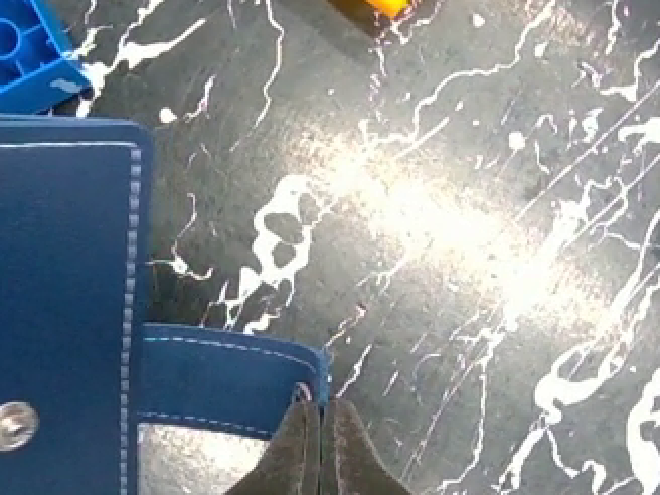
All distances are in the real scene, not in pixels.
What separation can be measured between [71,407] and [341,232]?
0.18m

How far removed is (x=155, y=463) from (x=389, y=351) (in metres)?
0.10

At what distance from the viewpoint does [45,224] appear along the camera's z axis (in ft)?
0.41

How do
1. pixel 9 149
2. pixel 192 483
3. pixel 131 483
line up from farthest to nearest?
pixel 192 483, pixel 131 483, pixel 9 149

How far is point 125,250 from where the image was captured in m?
0.14

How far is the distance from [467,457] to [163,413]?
185 millimetres

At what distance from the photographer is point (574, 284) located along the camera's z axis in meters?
0.32

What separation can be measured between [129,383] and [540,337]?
20.8 cm

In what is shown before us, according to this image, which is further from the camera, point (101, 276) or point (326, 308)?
point (326, 308)

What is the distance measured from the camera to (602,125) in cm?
31.7

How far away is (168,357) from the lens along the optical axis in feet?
0.51

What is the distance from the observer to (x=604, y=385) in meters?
0.32

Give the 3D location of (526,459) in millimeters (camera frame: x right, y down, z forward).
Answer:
(79, 86, 313)

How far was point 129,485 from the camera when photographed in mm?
152

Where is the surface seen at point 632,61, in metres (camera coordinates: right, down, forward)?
(0.120, -0.073, 0.318)

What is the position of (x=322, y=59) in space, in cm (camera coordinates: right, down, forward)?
(-0.3, -7.2, 31.3)

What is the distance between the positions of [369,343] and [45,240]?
198 mm

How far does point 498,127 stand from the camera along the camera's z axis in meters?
0.32

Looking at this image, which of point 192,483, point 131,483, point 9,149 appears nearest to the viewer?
point 9,149

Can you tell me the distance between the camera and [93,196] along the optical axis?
131 mm

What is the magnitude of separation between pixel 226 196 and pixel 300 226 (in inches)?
1.23

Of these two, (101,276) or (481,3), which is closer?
(101,276)
